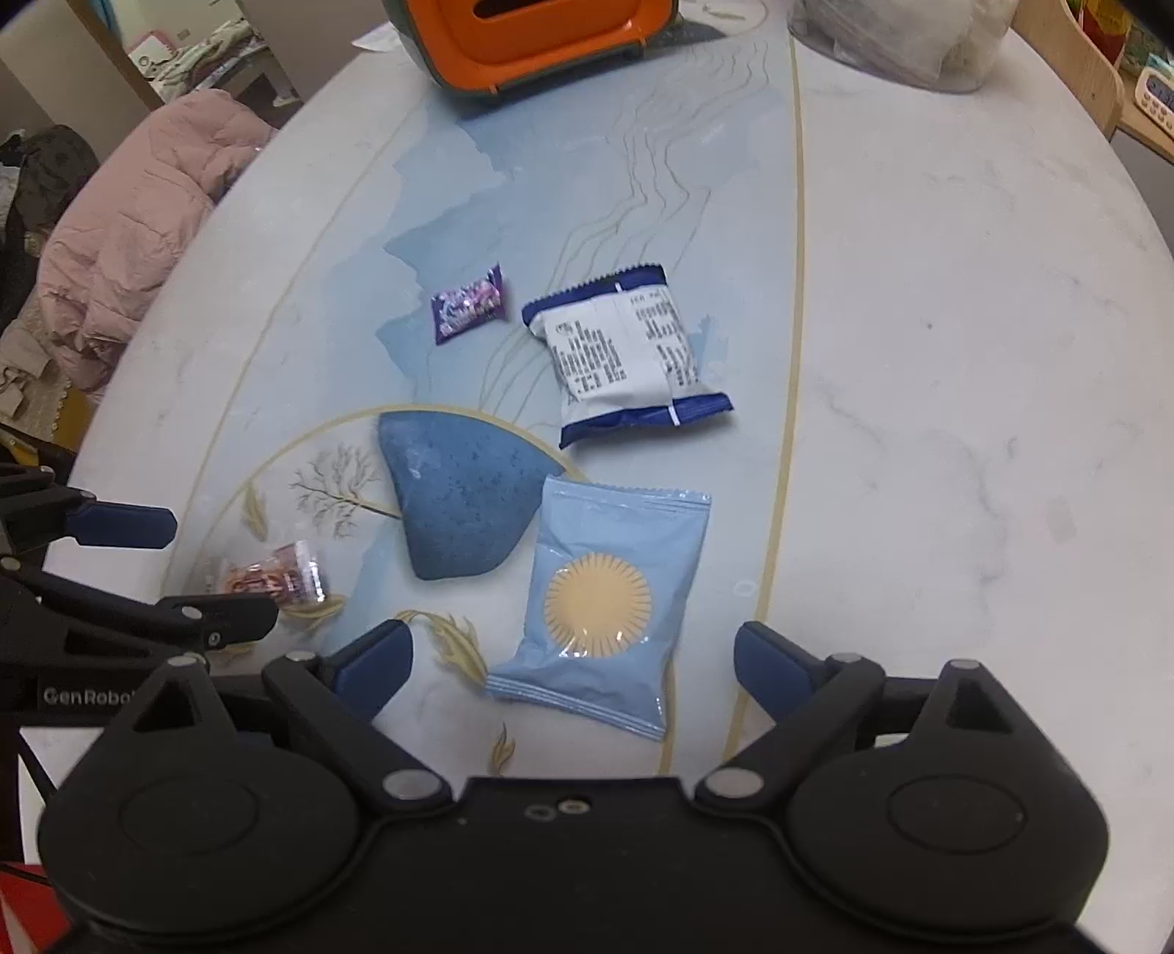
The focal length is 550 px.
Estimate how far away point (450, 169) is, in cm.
29.9
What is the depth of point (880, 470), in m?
0.189
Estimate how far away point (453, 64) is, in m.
0.269
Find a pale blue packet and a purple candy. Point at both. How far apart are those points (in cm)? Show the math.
Pale blue packet: at (617, 555), depth ≈ 19.0 cm
Purple candy: at (458, 310), depth ≈ 24.2 cm
Gap across the image ≈ 12.9 cm
Depth gap = 24.2 − 19.0 = 5.2 cm
Distance = √(gap across the image² + depth gap²) = √(12.9² + 5.2²) = 13.9 cm
